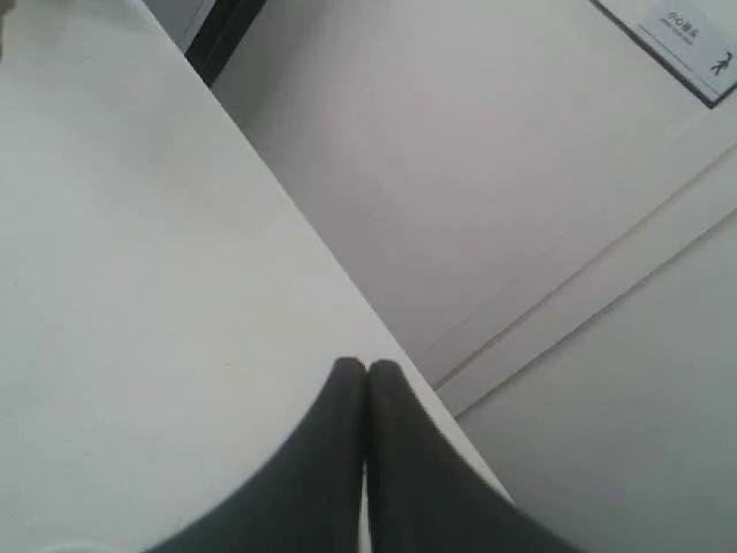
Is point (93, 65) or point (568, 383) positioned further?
point (568, 383)

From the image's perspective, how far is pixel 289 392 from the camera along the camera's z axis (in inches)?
16.94

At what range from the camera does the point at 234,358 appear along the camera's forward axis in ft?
1.362

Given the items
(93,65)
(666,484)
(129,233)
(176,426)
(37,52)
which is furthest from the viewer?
(666,484)

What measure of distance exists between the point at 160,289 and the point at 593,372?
27.98 inches

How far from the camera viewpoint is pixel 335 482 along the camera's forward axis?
7.3cm

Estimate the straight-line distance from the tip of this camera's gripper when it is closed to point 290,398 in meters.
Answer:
0.320

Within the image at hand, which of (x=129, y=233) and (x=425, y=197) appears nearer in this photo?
(x=129, y=233)

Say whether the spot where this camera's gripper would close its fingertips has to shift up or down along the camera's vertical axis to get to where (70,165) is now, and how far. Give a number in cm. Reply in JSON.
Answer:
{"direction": "up", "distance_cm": 9.9}

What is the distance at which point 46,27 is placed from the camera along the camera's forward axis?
555 millimetres

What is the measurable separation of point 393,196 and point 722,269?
1.744ft

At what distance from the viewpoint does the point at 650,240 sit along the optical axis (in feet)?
2.754

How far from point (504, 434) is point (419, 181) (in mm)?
464

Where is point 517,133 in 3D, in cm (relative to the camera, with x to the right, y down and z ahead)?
(24.6, -19.5, 93.1)

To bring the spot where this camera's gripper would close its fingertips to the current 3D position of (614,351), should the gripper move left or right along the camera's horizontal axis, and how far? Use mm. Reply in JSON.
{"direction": "right", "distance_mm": 379}

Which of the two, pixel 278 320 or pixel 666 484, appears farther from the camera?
pixel 666 484

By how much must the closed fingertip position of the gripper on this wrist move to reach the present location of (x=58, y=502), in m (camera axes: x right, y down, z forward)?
(-0.147, 0.088, 0.154)

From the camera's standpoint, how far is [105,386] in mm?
333

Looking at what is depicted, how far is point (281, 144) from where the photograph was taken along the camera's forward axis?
119.6 centimetres

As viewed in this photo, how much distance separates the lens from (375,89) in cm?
106.2

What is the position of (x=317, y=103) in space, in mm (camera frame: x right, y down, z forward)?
(-99, -298, 1136)

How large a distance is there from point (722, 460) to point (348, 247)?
2.271 feet

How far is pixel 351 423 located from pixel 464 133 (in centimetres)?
93.4

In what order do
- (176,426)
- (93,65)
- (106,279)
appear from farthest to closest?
(93,65), (106,279), (176,426)

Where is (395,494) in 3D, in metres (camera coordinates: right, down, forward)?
(0.004, 0.030, 0.071)

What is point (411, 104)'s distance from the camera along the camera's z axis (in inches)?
40.39

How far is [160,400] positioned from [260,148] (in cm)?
93.7
